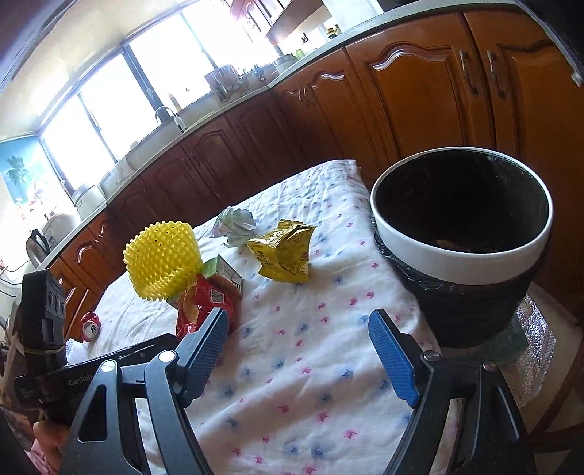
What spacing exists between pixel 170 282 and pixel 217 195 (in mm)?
1361

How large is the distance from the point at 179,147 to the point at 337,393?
153.2 cm

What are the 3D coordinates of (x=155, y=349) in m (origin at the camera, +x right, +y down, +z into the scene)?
(-0.115, 0.081, 0.145)

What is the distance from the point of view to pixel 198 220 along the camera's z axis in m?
1.481

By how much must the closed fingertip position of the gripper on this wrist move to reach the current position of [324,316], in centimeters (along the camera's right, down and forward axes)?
(2.3, 1.8, 5.2)

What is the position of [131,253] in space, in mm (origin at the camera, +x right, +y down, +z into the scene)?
(-187, 3, 207)

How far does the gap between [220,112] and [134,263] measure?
1365 millimetres

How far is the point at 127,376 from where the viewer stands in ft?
0.202

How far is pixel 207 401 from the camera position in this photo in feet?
0.529

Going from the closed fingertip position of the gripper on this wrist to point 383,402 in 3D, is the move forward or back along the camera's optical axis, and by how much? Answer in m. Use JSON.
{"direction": "back", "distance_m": 0.021}

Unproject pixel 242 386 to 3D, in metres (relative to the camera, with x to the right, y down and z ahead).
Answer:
(-0.044, 0.113, 0.159)

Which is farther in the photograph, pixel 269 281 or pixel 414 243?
pixel 269 281

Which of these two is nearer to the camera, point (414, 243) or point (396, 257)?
point (414, 243)

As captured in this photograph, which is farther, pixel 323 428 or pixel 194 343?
pixel 323 428

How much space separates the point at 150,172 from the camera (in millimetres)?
1199

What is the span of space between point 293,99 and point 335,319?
128.1cm

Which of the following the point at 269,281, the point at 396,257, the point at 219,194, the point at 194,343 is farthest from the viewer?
the point at 219,194

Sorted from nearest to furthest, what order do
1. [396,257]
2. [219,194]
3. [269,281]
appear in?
[396,257] < [269,281] < [219,194]

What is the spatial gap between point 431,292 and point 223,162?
147.2cm

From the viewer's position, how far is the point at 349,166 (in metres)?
0.389

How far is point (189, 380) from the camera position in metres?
0.066

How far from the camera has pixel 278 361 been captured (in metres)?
0.168

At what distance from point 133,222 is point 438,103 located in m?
1.788

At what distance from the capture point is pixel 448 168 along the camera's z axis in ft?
0.766

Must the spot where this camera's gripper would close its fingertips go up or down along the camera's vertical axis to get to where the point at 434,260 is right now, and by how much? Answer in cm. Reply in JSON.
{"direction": "up", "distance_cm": 3.0}

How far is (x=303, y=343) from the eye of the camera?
0.560 feet

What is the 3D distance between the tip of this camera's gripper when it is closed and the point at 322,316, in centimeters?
6.1
